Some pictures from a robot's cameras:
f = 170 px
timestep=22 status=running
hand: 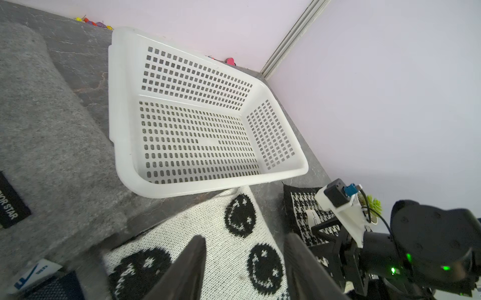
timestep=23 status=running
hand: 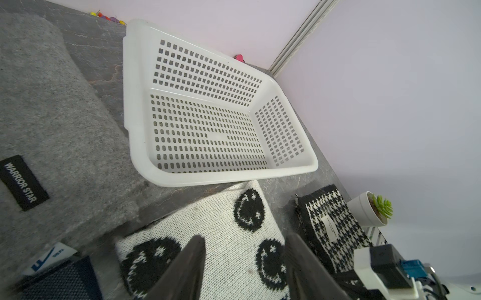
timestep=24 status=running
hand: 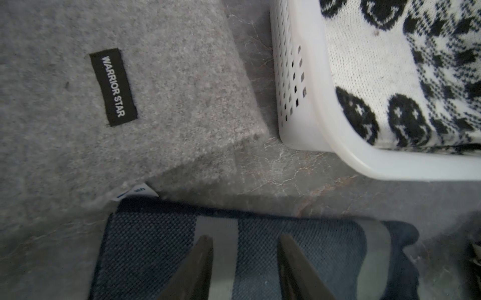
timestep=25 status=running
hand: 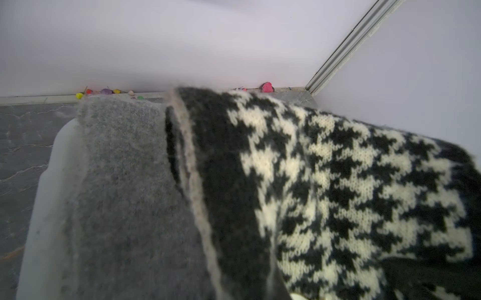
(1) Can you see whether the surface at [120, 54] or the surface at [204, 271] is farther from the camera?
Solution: Looks like the surface at [120, 54].
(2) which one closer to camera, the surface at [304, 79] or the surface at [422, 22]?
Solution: Closer: the surface at [422, 22]
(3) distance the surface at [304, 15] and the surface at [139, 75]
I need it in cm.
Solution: 36.5 cm
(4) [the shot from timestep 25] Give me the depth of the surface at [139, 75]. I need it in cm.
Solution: About 32.1 cm.
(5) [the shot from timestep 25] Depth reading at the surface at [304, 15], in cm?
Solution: The surface at [304, 15] sits about 37.2 cm away.
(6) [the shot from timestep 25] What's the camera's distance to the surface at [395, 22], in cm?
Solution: Close to 42.6 cm.
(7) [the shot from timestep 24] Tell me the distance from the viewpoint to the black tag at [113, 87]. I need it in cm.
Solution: Somewhere near 10.8 cm.
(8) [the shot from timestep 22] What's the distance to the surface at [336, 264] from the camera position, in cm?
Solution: I'd say 24.7 cm.
